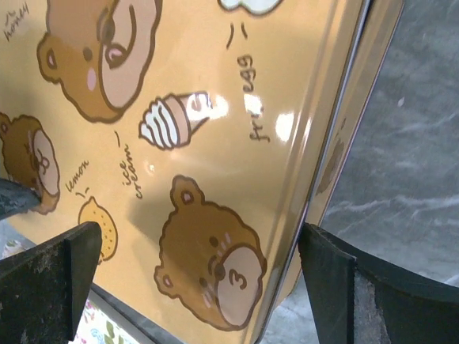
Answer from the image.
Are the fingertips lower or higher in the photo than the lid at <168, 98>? The fingertips are lower in the photo.
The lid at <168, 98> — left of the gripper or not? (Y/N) Y
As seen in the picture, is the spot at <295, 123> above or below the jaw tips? The spot at <295, 123> appears above the jaw tips in the picture.
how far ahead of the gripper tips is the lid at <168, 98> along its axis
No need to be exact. About 3 centimetres along the axis.
